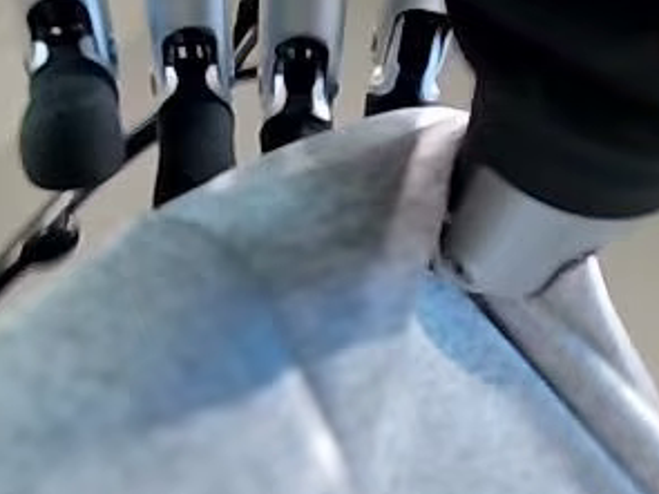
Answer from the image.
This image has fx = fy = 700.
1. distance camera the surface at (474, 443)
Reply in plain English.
It's about 113 mm away.
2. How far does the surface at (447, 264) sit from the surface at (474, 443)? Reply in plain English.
28 mm or so.
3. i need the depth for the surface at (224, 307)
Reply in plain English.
The surface at (224, 307) sits about 102 mm away.
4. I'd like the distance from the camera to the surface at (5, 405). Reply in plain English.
It's 93 mm away.
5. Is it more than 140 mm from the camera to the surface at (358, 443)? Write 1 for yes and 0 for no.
0
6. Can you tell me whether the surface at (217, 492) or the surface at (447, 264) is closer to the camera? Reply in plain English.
Should be the surface at (217, 492).
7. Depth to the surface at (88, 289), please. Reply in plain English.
About 104 mm from the camera.
